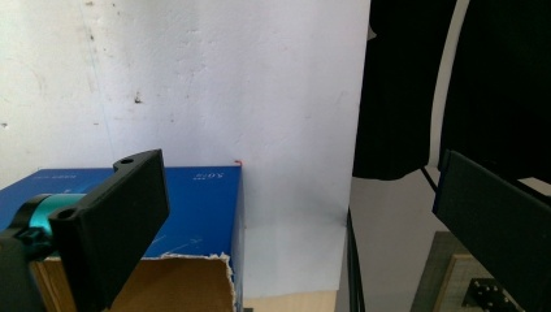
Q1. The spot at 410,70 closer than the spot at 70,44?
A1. No

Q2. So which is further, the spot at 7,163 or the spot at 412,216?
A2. The spot at 412,216

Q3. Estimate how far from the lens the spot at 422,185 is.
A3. Approximately 110.7 centimetres

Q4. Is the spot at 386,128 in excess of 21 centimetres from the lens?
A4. Yes

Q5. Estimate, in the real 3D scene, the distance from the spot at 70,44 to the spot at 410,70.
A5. Approximately 40.3 centimetres

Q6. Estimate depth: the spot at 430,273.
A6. Approximately 128.3 centimetres

